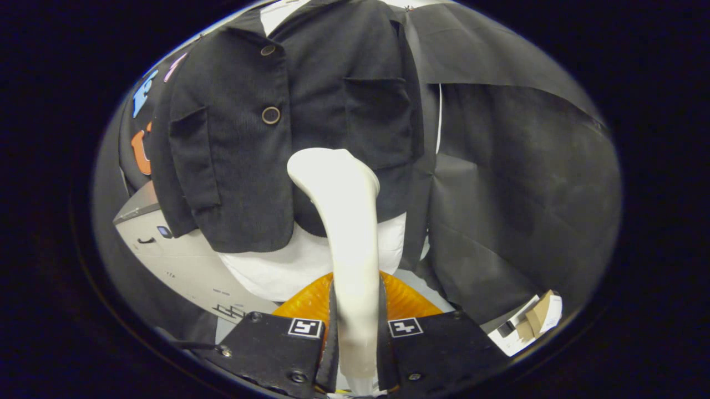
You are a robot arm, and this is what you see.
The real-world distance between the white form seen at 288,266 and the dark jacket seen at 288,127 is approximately 21.9cm.
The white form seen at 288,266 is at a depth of 24.0cm.
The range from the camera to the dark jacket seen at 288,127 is 16.7cm.
